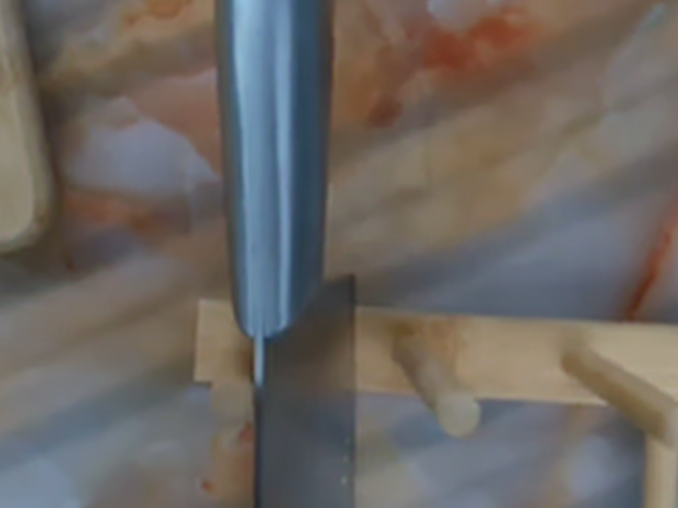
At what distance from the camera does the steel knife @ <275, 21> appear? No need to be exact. 10 in
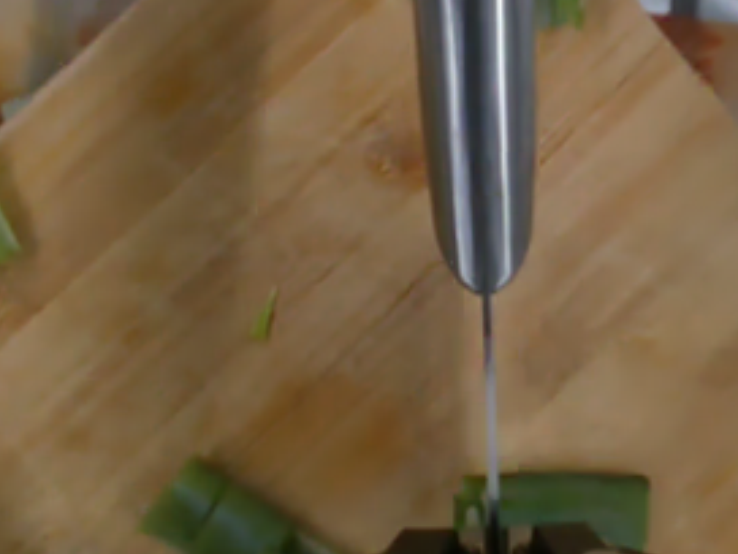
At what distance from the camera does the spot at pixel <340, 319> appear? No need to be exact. 12 in
